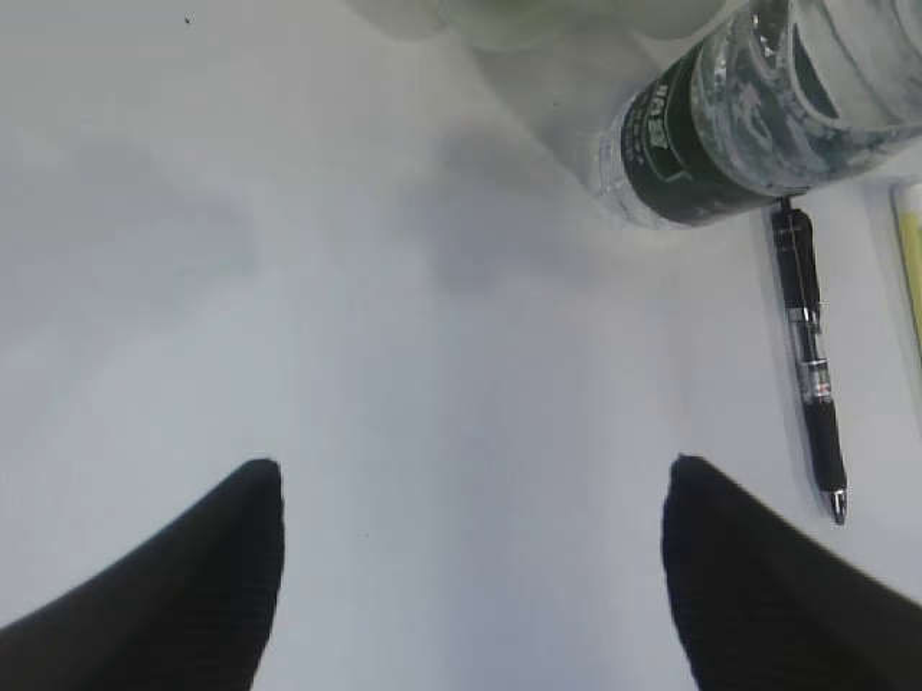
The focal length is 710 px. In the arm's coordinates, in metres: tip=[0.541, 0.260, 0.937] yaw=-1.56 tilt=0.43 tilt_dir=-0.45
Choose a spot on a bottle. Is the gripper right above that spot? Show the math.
Bottle: pixel (749, 117)
Where the gripper would land: (388, 407)
Offset right in the image ≈ 0.086 m
Offset up in the image ≈ 0.088 m
Image right, in the arm's axes = (cos(yaw), sin(yaw)) = (cos(-1.56), sin(-1.56)) = (0.011, -1.000)
Image up, in the arm's axes = (-sin(yaw), cos(yaw)) = (1.000, 0.011)
Move = offset right * image right + offset up * image up = 0.086 * (0.011, -1.000) + 0.088 * (1.000, 0.011) = (0.089, -0.085) m
Target = tip + move = (0.541, 0.260) + (0.089, -0.085) = (0.630, 0.175) m
Length of the move = sqrt(0.089^2 + (-0.085)^2) = 0.123 m
Lined up (within 0.02 m)? 0.123 >= 0.02, so no
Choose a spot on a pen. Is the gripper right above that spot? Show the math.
Pen: pixel (811, 362)
Where the gripper would land: (388, 407)
Offset right in the image ≈ 0.180 m
Offset up in the image ≈ 0.018 m
Image right, in the arm's axes = (cos(yaw), sin(yaw)) = (cos(-1.56), sin(-1.56)) = (0.011, -1.000)
Image up, in the arm's axes = (-sin(yaw), cos(yaw)) = (1.000, 0.011)
Move = offset right * image right + offset up * image up = 0.180 * (0.011, -1.000) + 0.018 * (1.000, 0.011) = (0.020, -0.180) m
Target = tip + move = (0.541, 0.260) + (0.020, -0.180) = (0.561, 0.080) m
Length of the move = sqrt(0.020^2 + (-0.180)^2) = 0.181 m
Lined up (within 0.02 m)? 0.181 >= 0.02, so no
